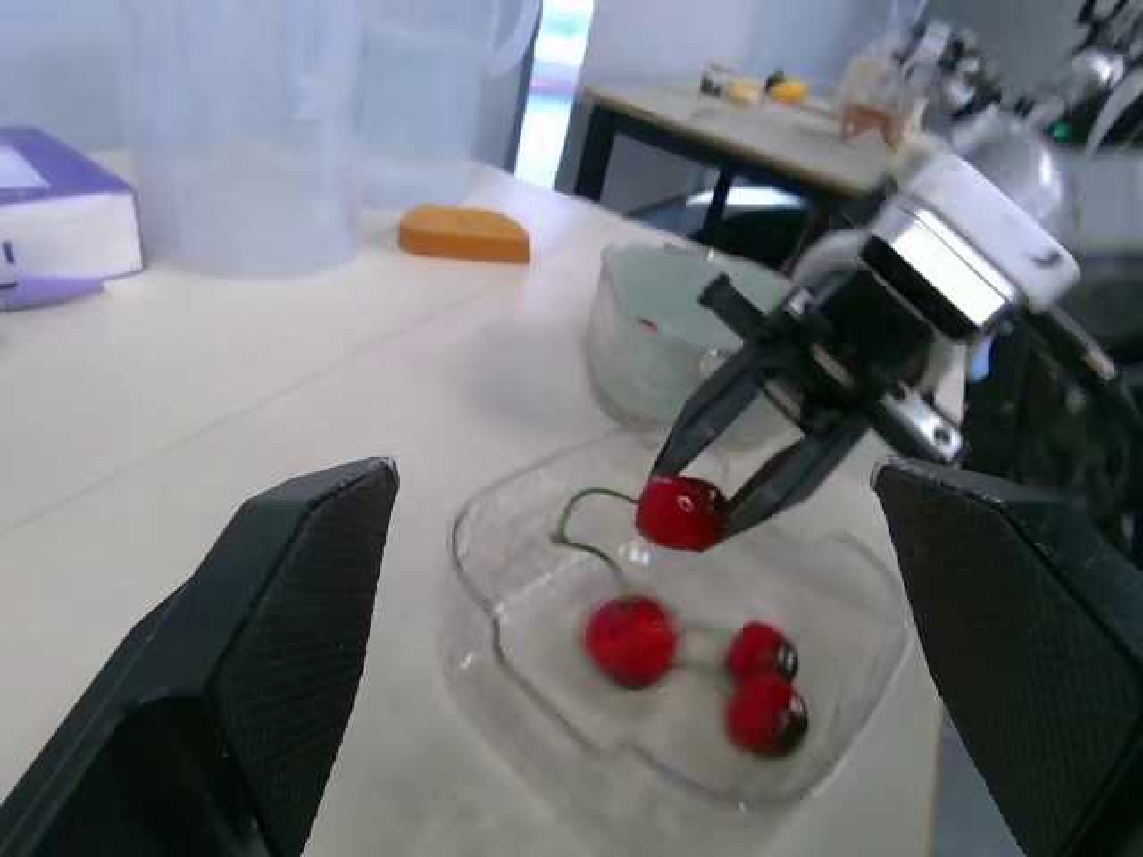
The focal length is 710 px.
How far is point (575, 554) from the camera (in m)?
0.349
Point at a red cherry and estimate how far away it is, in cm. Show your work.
Location: (633, 638)
Edge pixels: (600, 608), (666, 674)
Size in the image = sqrt((666 - 600)**2 + (674 - 608)**2) = 93 px
Real size ~ 3.8 cm
Distance from the camera = focal length * real size / size in the image = 710 * 3.8 / 93 = 29.0 cm
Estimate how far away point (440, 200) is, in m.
0.710
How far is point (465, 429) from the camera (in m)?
0.421
